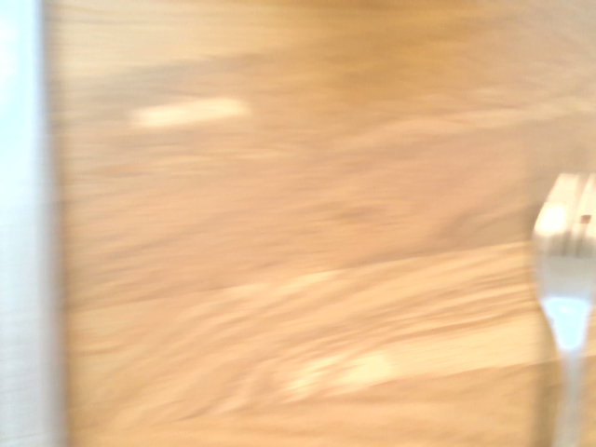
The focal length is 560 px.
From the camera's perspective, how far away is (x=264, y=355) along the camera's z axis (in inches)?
9.14

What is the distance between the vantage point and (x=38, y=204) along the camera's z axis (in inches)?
9.32

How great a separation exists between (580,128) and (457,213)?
63mm

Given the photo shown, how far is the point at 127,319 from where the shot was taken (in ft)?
0.766

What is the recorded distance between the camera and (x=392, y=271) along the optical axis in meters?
0.234

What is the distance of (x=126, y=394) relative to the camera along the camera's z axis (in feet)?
0.761

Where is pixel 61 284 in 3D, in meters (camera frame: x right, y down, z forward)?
(-0.098, 0.027, 0.235)

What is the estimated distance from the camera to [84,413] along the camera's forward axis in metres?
0.232

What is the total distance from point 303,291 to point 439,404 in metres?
0.071

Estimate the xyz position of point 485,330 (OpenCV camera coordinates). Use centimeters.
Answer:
(7.6, 4.6, 23.2)

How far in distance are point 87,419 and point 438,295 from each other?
0.152 metres

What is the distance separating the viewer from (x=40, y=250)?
9.27 inches

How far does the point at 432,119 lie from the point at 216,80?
3.65 inches

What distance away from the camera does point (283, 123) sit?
0.238 m

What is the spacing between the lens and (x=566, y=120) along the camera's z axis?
0.239m

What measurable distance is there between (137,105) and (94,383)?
11.6cm

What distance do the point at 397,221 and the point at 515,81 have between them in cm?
7.7

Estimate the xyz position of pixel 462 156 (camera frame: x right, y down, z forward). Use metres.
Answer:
(0.068, -0.026, 0.238)
